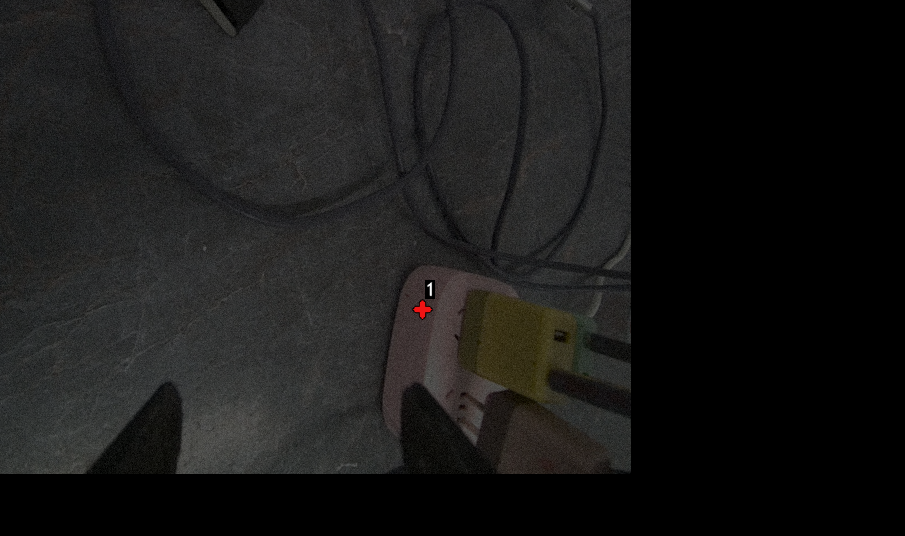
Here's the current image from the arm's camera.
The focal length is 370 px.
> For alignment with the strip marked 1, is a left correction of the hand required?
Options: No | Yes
No
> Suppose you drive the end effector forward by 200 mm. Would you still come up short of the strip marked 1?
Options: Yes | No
No
